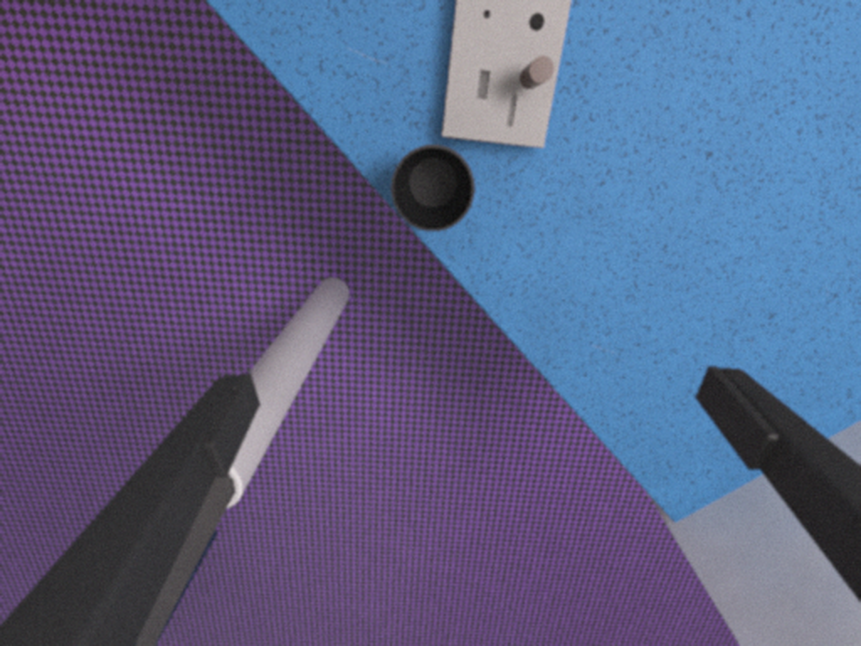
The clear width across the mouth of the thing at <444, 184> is 0.066 m.
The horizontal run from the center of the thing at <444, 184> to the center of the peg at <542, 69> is 0.121 m.
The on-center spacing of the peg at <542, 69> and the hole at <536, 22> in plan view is 0.040 m.
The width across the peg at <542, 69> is 0.018 m.
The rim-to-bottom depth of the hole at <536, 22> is 0.018 m.
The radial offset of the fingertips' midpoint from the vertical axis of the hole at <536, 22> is 0.161 m.
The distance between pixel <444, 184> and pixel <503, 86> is 0.098 m.
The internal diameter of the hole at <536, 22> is 0.013 m.
